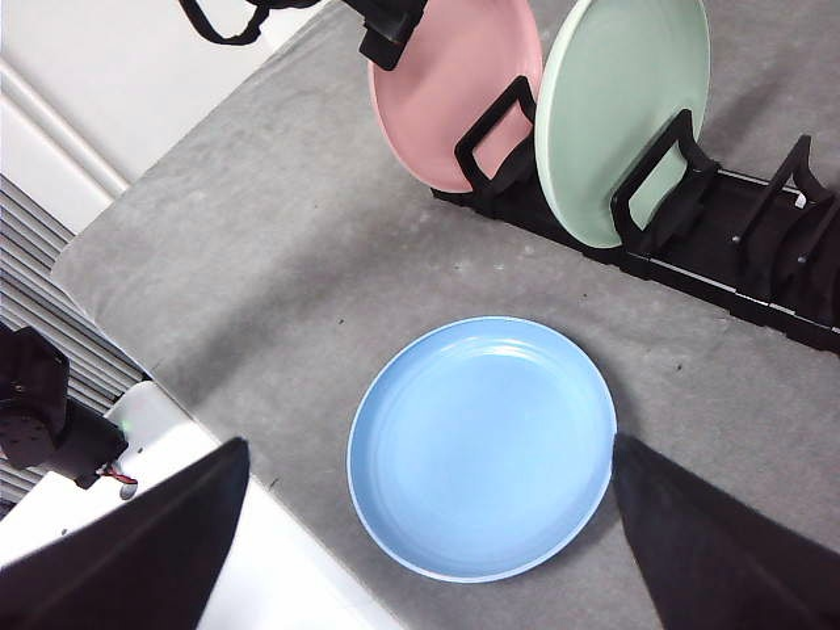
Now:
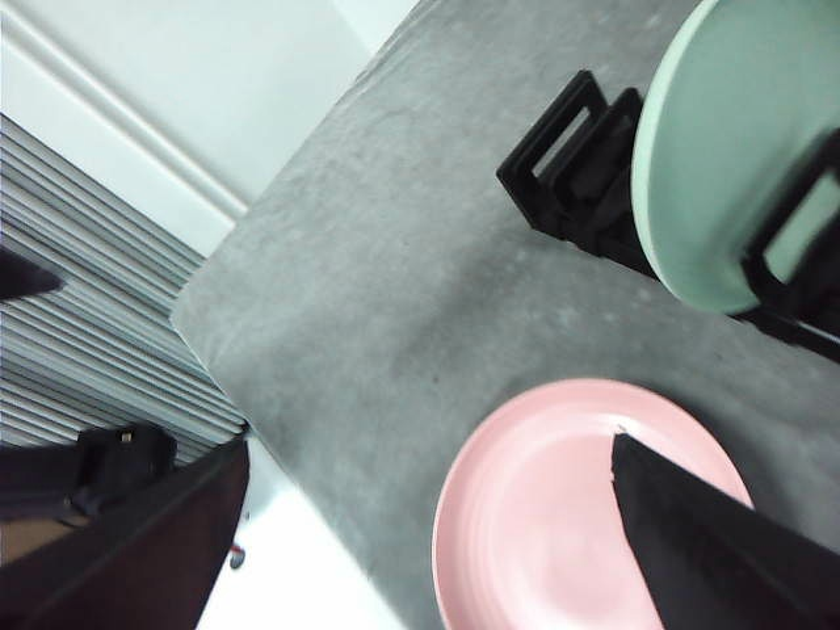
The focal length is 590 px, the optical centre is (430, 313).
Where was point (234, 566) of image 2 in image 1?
[124, 497]
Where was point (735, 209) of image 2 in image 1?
[603, 171]
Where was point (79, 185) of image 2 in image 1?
out of view
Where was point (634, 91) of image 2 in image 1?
[523, 78]
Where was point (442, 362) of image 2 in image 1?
[349, 306]
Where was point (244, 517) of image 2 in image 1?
[137, 451]
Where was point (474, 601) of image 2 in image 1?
[375, 495]
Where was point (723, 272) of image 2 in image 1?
[592, 220]
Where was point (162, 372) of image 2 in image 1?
hidden
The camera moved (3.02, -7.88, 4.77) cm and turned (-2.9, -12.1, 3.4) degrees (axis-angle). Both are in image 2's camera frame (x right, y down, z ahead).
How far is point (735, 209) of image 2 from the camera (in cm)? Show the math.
In image 1: (603, 171)
Lens distortion: small
With the camera's turn undone = (603, 171) rotated by (2.9, 12.1, -3.4) degrees = (742, 109)
Shift in y = 109 - 209 = -100 px
Pixels from centre = 109 - 313 = -204 px
Depth = (focal length * move down - pixels from centre * move ahead) / shift = (590 * (-7.88) - (-204) * 4.77) / (-100) = (-4649.2 - (-973.08)) / (-100) = -3676.12 / (-100) = 36.8 cm
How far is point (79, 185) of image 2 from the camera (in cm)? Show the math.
In image 1: out of view, so can't triangulate
Depth by eye ~ 133.7 cm
